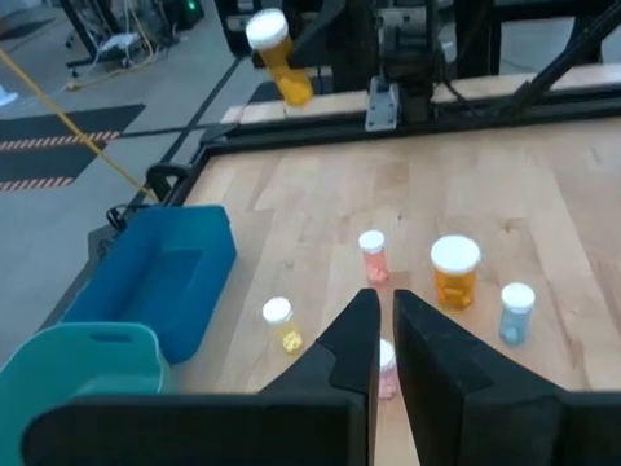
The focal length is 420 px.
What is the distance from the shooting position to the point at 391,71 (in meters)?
0.611

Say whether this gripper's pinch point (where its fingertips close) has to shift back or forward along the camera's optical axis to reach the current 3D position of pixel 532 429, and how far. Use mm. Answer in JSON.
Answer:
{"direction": "back", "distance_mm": 69}

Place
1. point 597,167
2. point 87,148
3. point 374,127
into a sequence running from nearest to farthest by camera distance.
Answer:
point 597,167
point 374,127
point 87,148

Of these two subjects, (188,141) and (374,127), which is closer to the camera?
(374,127)

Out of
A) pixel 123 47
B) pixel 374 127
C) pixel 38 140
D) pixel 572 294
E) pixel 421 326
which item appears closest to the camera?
pixel 421 326

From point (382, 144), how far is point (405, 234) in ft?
0.694

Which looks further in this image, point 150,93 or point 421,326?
point 150,93

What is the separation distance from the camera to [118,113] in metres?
3.247

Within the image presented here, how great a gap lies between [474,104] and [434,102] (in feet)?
0.211

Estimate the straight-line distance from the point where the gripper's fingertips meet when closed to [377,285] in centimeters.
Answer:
35.9

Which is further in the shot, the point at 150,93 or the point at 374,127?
the point at 150,93

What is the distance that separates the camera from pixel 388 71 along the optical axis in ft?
2.032

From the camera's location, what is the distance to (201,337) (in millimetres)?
459

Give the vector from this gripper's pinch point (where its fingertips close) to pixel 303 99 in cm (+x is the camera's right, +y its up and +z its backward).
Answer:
(-2.5, 11.7, -19.9)

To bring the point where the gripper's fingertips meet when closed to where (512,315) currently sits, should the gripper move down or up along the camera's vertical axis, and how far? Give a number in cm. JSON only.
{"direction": "down", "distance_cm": 5.0}

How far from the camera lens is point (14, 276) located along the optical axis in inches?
81.69

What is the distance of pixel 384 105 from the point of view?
704 mm

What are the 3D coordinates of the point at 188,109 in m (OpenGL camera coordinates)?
(-0.851, 0.870, -3.040)

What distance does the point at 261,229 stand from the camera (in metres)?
0.576

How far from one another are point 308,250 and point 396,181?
0.166m

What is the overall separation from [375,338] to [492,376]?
23 mm

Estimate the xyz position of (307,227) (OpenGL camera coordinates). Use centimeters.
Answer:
(-0.3, 0.8, -55.9)

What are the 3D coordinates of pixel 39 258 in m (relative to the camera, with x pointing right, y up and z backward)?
(-1.301, -0.122, -2.134)

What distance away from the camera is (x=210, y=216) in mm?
536

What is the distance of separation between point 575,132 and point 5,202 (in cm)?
298.6

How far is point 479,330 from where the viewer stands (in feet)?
1.277

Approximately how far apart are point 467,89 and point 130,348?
65.2 centimetres
